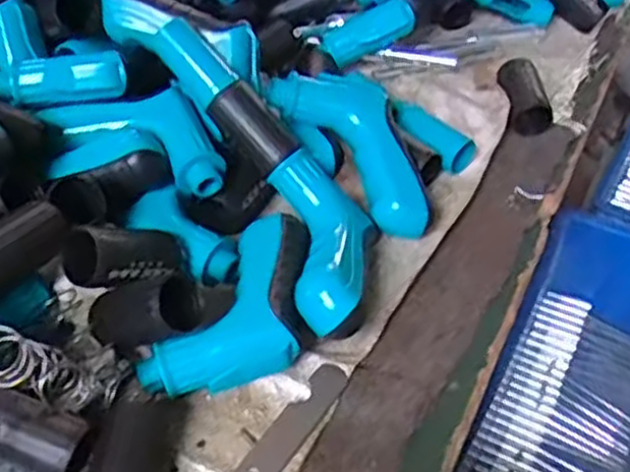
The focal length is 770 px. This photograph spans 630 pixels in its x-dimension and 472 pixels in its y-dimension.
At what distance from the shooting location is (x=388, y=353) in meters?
0.47

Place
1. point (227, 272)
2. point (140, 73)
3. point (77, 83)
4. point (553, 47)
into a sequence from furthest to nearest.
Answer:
point (553, 47) → point (140, 73) → point (77, 83) → point (227, 272)

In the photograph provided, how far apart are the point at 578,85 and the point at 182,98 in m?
0.38

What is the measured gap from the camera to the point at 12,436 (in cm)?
37.4

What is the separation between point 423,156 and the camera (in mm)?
583

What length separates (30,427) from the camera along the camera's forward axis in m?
0.38

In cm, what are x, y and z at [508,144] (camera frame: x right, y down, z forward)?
(16.4, -7.7, 64.7)

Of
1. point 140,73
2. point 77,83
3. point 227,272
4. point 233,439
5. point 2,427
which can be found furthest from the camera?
point 140,73

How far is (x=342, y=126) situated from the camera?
569 millimetres

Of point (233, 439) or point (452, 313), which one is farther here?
point (452, 313)

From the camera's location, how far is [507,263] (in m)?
0.54

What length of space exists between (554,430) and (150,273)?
1.746 feet

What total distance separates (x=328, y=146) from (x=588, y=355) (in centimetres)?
48.0

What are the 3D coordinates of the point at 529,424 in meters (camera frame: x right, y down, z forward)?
(0.230, 0.202, 0.818)

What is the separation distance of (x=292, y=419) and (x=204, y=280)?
11.5cm

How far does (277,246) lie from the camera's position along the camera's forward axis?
48.7 cm

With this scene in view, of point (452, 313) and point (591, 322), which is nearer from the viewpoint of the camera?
point (452, 313)

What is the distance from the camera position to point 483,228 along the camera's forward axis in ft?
1.87

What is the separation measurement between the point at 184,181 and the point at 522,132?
1.033 feet

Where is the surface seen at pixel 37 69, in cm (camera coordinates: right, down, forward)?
(-19.8, -11.9, 55.6)

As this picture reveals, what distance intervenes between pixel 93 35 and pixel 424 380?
373 millimetres

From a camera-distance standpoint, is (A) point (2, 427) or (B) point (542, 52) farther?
(B) point (542, 52)

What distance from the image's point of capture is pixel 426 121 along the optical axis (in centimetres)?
62.3
